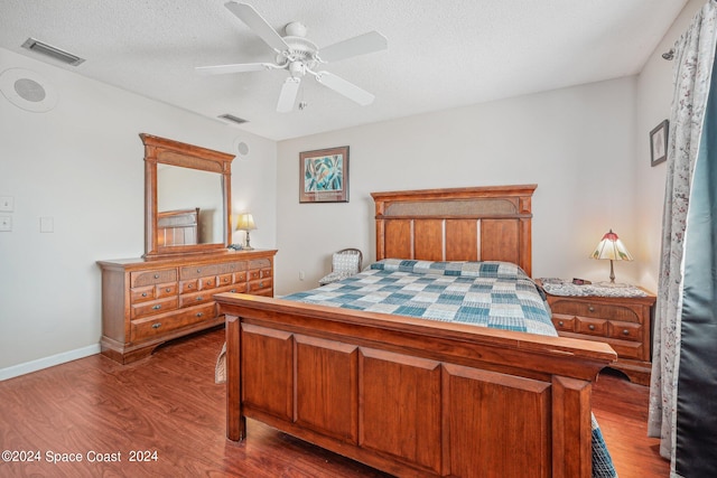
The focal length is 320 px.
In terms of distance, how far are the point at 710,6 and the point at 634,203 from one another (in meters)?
1.83

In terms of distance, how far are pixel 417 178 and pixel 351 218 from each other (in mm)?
1042

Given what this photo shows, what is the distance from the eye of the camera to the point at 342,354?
1.45 meters

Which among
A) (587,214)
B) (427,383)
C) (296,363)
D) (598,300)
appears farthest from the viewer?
(587,214)

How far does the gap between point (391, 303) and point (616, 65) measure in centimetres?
283

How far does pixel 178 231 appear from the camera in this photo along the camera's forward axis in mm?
3562

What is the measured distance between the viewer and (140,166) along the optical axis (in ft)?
10.7

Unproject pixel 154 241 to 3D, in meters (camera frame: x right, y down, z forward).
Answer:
(-2.16, 0.02, 3.34)

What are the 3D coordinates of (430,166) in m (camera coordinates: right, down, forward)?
(0.86, -0.87, 3.75)

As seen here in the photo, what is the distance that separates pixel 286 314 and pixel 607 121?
336cm

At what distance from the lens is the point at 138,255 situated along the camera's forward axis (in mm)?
3291

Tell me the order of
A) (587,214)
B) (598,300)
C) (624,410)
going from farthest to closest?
(587,214), (598,300), (624,410)

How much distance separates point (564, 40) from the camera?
2301mm

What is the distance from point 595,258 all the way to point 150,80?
4286mm

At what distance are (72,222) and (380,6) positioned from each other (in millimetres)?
3104

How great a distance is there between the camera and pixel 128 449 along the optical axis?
1.70 meters

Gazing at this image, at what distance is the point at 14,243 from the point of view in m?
2.51

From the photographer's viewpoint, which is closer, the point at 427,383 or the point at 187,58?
the point at 427,383

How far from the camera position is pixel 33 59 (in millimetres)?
2559

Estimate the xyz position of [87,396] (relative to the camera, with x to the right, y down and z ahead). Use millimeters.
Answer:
(-1894, 1106, 2209)

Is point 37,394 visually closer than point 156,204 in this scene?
Yes

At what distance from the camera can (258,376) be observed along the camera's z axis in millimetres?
1690

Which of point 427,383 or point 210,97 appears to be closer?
point 427,383
